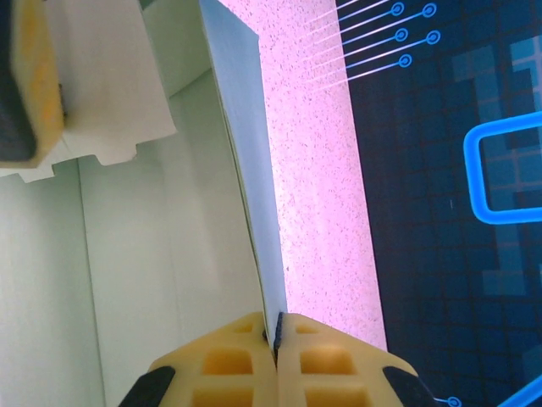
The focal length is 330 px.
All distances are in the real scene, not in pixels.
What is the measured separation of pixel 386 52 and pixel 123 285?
483 millimetres

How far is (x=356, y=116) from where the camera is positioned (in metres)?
0.51

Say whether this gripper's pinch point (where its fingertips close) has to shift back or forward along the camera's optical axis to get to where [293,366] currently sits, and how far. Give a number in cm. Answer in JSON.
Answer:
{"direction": "back", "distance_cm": 3.1}

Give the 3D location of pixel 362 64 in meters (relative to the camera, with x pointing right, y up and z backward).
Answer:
(0.137, 0.216, -0.500)

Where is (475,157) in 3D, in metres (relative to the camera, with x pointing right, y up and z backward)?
(0.271, 0.066, -0.439)

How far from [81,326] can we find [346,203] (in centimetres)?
35.7

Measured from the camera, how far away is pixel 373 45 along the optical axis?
489 millimetres

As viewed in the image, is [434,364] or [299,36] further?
[434,364]

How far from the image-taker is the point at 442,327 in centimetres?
48.2

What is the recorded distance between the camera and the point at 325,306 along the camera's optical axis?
14.17 inches

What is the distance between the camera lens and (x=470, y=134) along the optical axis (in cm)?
43.9

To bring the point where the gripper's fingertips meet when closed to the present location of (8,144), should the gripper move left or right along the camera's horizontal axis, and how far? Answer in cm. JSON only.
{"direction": "left", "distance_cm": 4.9}

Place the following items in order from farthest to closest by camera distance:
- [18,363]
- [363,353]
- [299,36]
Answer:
1. [299,36]
2. [18,363]
3. [363,353]

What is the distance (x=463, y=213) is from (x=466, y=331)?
0.17 metres

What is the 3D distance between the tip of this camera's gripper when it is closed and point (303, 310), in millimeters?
236

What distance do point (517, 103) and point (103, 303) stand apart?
1.622ft

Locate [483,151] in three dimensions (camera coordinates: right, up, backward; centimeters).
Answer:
(27.9, 7.3, -43.3)

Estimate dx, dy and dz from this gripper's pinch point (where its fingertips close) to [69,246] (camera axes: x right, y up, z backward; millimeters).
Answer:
(-91, 17, -53)

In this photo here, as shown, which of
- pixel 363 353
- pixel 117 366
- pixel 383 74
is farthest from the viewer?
pixel 383 74

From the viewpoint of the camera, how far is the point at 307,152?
367 millimetres

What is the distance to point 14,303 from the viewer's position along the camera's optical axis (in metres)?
0.13

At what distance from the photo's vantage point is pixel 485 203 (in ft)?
1.44

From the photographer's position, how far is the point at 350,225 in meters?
0.45

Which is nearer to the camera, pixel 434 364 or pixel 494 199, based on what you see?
pixel 494 199

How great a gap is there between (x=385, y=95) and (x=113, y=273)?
1.507 ft

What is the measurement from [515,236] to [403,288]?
0.537 ft

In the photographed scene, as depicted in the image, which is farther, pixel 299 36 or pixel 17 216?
pixel 299 36
